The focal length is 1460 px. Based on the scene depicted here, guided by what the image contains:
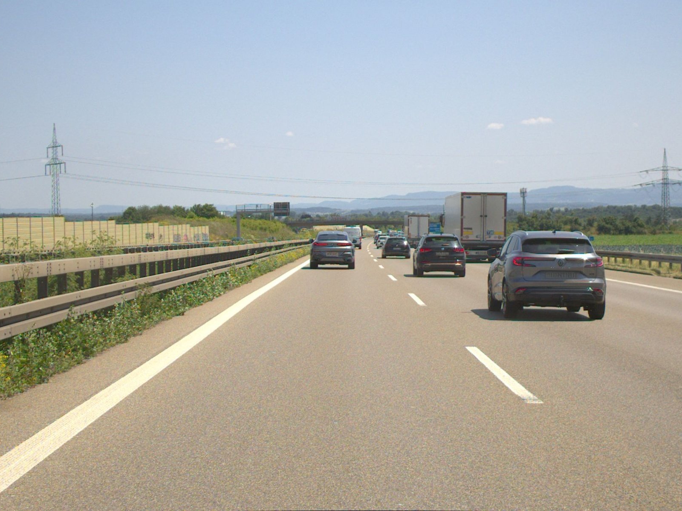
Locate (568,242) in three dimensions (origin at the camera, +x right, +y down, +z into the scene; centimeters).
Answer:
(385, -23, 2463)

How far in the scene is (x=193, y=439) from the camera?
34.8ft

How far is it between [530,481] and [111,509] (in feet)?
8.63

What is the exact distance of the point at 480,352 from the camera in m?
18.5

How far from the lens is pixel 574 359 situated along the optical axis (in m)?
17.6

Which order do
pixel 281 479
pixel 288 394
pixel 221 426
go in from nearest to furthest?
1. pixel 281 479
2. pixel 221 426
3. pixel 288 394

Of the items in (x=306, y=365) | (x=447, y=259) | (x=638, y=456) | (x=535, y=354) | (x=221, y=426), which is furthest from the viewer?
(x=447, y=259)

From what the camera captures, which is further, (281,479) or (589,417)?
(589,417)

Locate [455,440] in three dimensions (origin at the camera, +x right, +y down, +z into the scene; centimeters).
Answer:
(84, 135, 1065)

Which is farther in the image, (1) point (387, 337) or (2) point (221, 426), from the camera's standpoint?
(1) point (387, 337)

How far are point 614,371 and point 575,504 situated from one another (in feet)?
27.2

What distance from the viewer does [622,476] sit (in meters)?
9.20

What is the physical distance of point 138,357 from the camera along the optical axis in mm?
17470

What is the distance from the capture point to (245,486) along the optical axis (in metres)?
8.75

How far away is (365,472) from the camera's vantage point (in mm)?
9329

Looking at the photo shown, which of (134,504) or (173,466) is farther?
(173,466)

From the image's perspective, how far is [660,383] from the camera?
14.9 meters

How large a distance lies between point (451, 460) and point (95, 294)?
10023 millimetres

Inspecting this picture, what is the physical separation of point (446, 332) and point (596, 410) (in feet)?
30.9

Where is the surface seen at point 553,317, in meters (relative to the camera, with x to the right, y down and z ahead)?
(3.78, 1.11, 26.03)

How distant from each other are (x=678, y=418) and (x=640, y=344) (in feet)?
26.2

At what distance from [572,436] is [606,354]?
7.52 metres

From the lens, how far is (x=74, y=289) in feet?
64.3
